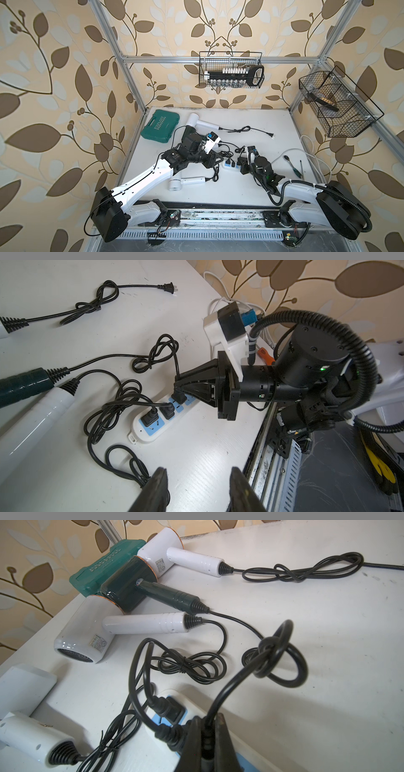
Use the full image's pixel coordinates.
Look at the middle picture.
- the black plug seen at x=180, y=399 depth (from camera): 29.2 cm
- depth at the spot at pixel x=135, y=397: 27.7 cm
- the spot at pixel x=331, y=391 / the spot at pixel x=22, y=393 distance: 44.7 cm
- sensor-to-spot at pixel x=93, y=368 distance: 28.7 cm
- depth to the spot at pixel x=242, y=293: 61.3 cm
